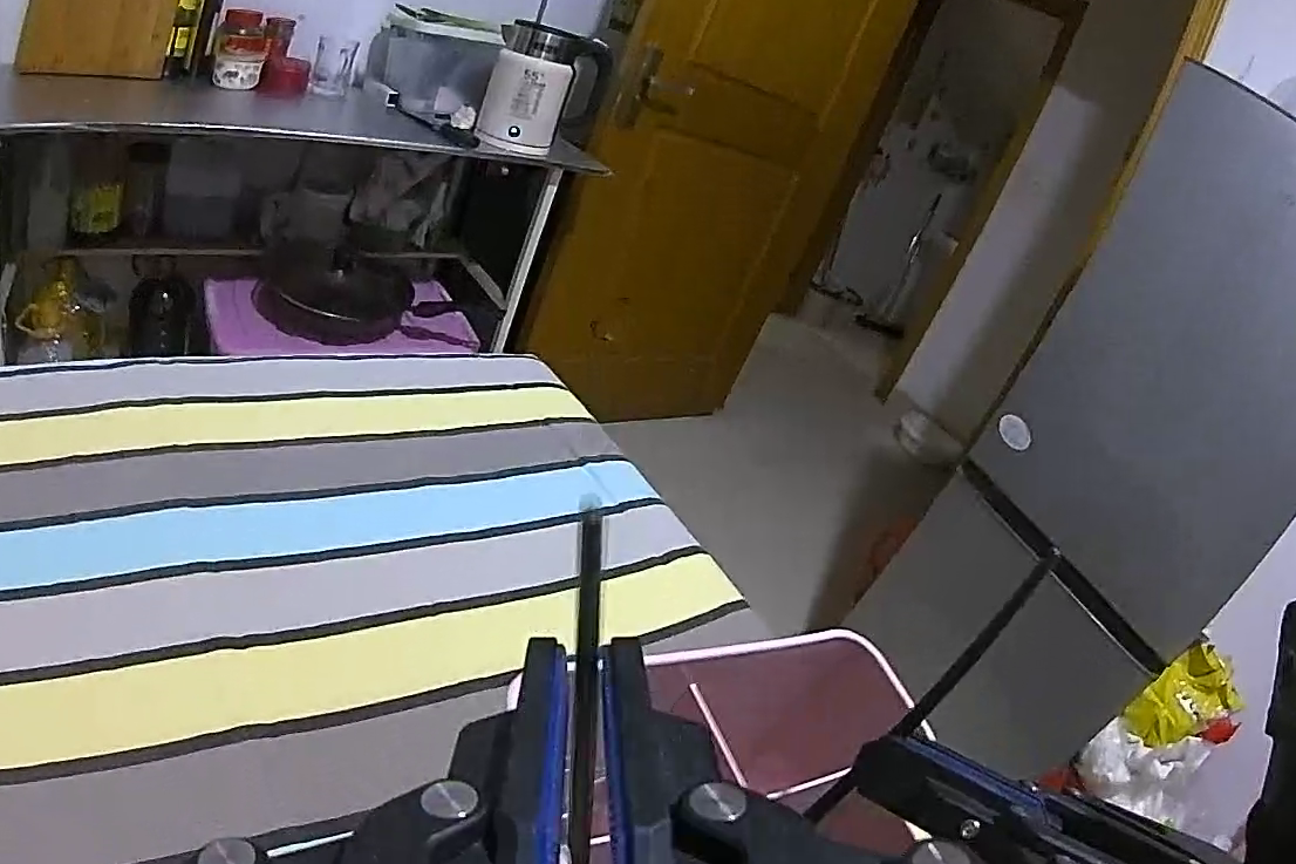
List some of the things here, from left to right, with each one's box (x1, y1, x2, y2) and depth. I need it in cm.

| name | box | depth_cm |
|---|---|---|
| dark glass bottle | [128, 259, 196, 356] | 128.9 |
| clear plastic container | [162, 141, 244, 240] | 120.0 |
| black frying pan | [253, 240, 458, 346] | 126.4 |
| clear plastic container | [282, 178, 354, 245] | 135.7 |
| clear plastic container | [384, 8, 504, 118] | 122.8 |
| white electric kettle | [476, 20, 613, 156] | 115.1 |

